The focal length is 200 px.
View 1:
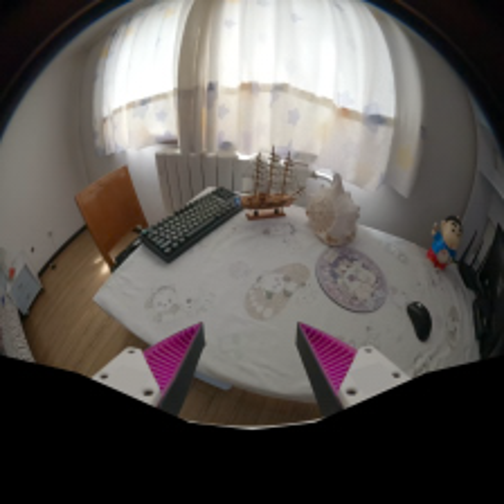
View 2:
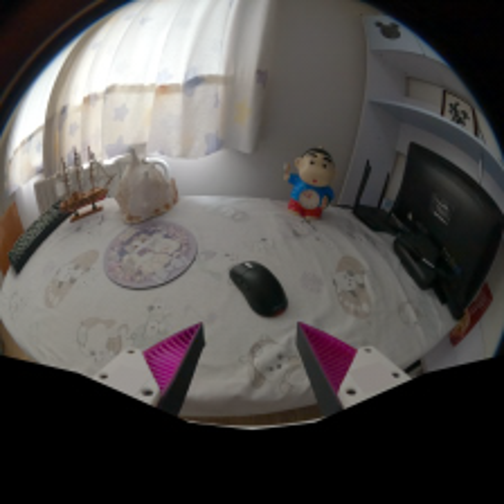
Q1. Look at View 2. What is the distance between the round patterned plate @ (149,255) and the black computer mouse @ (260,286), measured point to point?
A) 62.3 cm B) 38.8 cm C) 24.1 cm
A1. C

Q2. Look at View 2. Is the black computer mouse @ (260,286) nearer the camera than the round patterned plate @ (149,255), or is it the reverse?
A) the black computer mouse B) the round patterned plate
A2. A

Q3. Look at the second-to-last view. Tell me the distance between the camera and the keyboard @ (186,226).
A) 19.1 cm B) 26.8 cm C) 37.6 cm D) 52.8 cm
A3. D

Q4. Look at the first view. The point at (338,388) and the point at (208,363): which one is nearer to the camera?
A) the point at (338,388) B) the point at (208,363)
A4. A

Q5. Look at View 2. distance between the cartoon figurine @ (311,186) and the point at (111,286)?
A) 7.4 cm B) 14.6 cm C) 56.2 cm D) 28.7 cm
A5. C

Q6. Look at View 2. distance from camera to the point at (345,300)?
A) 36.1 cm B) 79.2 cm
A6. A

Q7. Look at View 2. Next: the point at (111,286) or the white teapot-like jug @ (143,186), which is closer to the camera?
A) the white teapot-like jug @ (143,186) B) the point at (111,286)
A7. B

